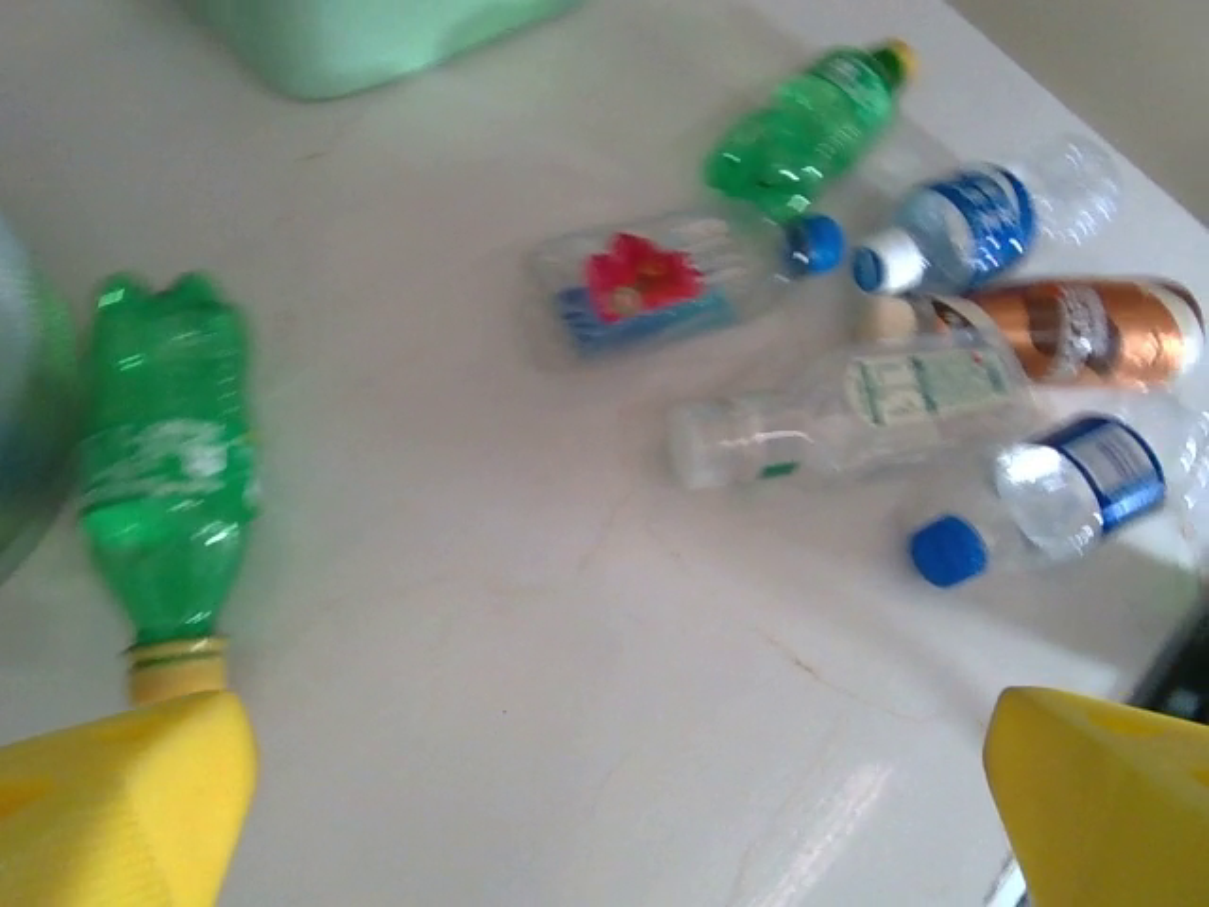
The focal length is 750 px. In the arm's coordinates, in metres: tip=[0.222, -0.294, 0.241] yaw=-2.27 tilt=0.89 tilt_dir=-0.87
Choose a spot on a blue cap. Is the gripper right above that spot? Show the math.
Blue cap: pixel (947, 548)
Where the gripper would land: (504, 769)
Error right in the image: about 0.192 m
Error up in the image: about 0.090 m
Image right, in the arm's axes = (cos(yaw), sin(yaw)) = (cos(-2.27), sin(-2.27)) = (-0.644, -0.765)
Image up, in the arm's axes = (-sin(yaw), cos(yaw)) = (0.765, -0.644)
Move = error right * image right + error up * image up = 0.192 * (-0.644, -0.765) + 0.090 * (0.765, -0.644) = (-0.055, -0.205) m
Target = tip + move = (0.222, -0.294) + (-0.055, -0.205) = (0.167, -0.499) m
Length of the move = sqrt((-0.055)^2 + (-0.205)^2) = 0.212 m
Lined up (within 0.02 m)? 0.212 >= 0.02, so no
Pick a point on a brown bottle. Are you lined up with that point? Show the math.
Brown bottle: pixel (1126, 331)
Where the gripper would land: (504, 769)
Error right in the image: about 0.295 m
Error up in the image: about 0.197 m
Image right, in the arm's axes = (cos(yaw), sin(yaw)) = (cos(-2.27), sin(-2.27)) = (-0.644, -0.765)
Image up, in the arm's axes = (-sin(yaw), cos(yaw)) = (0.765, -0.644)
Move = error right * image right + error up * image up = 0.295 * (-0.644, -0.765) + 0.197 * (0.765, -0.644) = (-0.039, -0.353) m
Target = tip + move = (0.222, -0.294) + (-0.039, -0.353) = (0.183, -0.647) m
Length of the move = sqrt((-0.039)^2 + (-0.353)^2) = 0.355 m
Lined up (within 0.02 m)? 0.355 >= 0.02, so no
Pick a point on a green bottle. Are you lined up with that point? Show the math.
Green bottle: pixel (170, 463)
Where the gripper would land: (504, 769)
Error right in the image: about -0.123 m
Error up in the image: about 0.097 m
Image right, in the arm's axes = (cos(yaw), sin(yaw)) = (cos(-2.27), sin(-2.27)) = (-0.644, -0.765)
Image up, in the arm's axes = (-sin(yaw), cos(yaw)) = (0.765, -0.644)
Move = error right * image right + error up * image up = -0.123 * (-0.644, -0.765) + 0.097 * (0.765, -0.644) = (0.153, 0.032) m
Target = tip + move = (0.222, -0.294) + (0.153, 0.032) = (0.375, -0.262) m
Length of the move = sqrt(0.153^2 + 0.032^2) = 0.156 m
Lined up (within 0.02 m)? 0.156 >= 0.02, so no
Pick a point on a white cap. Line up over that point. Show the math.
White cap: pixel (888, 263)
Where the gripper would land: (504, 769)
Error right in the image: about 0.178 m
Error up in the image: about 0.232 m
Image right, in the arm's axes = (cos(yaw), sin(yaw)) = (cos(-2.27), sin(-2.27)) = (-0.644, -0.765)
Image up, in the arm's axes = (-sin(yaw), cos(yaw)) = (0.765, -0.644)
Move = error right * image right + error up * image up = 0.178 * (-0.644, -0.765) + 0.232 * (0.765, -0.644) = (0.063, -0.286) m
Target = tip + move = (0.222, -0.294) + (0.063, -0.286) = (0.285, -0.580) m
Length of the move = sqrt(0.063^2 + (-0.286)^2) = 0.293 m
Lined up before the move (within 0.02 m)? 0.293 >= 0.02, so no
